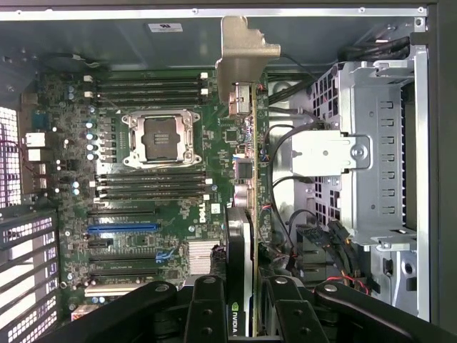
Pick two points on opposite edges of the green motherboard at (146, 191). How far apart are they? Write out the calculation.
Physical span ≈ 28.2 cm
Endpoints: (53, 195), (265, 187)
Apparent span = sqrt((265 - 53)^2 + (195 - 187)^2) = 212 px
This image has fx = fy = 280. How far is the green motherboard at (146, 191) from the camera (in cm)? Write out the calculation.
Depth = focal length * physical span / apparent span = 280 * 28.2 / 212 = 37.2 cm
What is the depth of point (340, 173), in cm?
30.3
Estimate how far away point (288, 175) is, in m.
0.393
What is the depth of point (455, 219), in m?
0.234
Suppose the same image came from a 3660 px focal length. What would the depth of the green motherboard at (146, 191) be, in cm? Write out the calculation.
Depth = focal length * physical span / apparent span = 3660 * 28.2 / 212 = 486.8 cm
